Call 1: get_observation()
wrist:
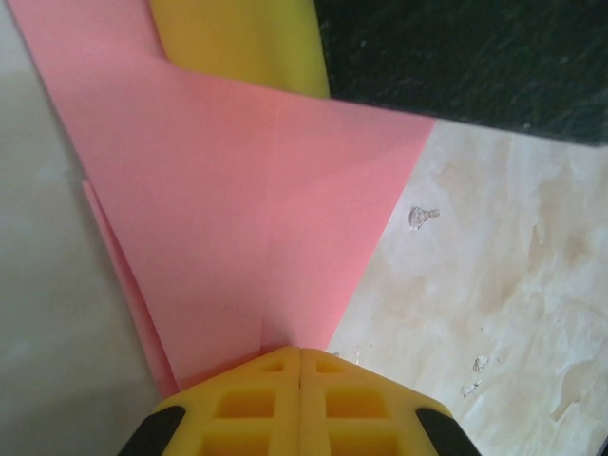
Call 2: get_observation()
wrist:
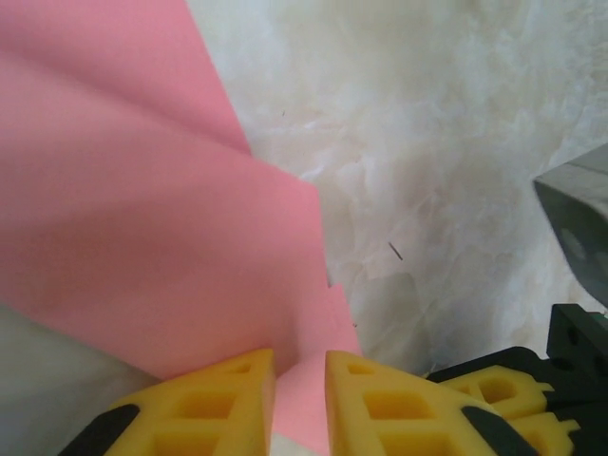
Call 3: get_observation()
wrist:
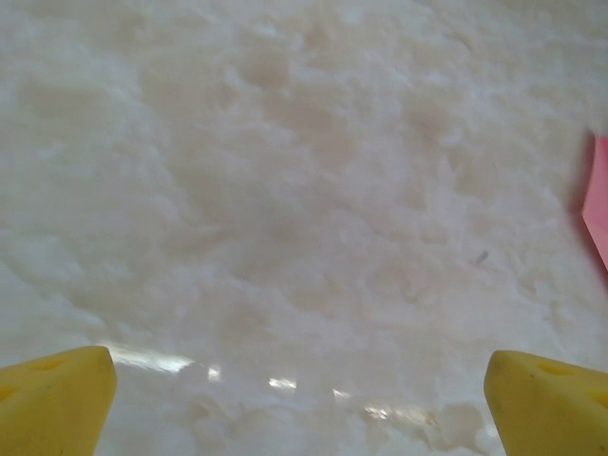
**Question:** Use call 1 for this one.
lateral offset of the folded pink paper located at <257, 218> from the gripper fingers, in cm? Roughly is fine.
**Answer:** 1 centimetre to the left

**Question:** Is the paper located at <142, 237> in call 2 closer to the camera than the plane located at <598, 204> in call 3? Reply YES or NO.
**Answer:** YES

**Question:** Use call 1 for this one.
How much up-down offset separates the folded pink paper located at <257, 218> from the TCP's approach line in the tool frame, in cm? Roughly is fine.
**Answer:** 4 centimetres up

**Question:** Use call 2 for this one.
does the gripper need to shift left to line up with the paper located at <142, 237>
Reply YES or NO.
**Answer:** YES

